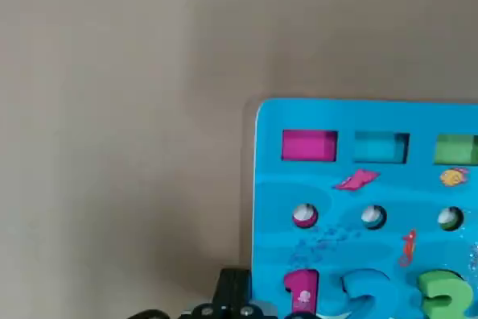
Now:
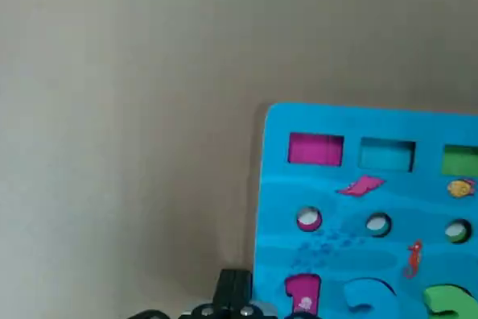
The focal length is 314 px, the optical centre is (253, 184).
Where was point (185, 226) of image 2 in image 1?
out of view
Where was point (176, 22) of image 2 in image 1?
out of view
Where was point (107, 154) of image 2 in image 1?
out of view
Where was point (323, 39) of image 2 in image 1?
out of view
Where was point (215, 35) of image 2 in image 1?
out of view
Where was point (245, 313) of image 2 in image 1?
on the gripper
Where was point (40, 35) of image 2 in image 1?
out of view
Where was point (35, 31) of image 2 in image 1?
out of view
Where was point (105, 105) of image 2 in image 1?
out of view
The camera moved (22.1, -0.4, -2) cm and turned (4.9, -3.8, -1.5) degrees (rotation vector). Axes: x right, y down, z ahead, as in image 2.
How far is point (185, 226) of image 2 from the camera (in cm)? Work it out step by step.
In image 1: out of view, so can't triangulate
Estimated depth ≈ 15.8 cm
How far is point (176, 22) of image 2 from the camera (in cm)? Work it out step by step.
In image 1: out of view, so can't triangulate
Estimated depth ≈ 14.8 cm
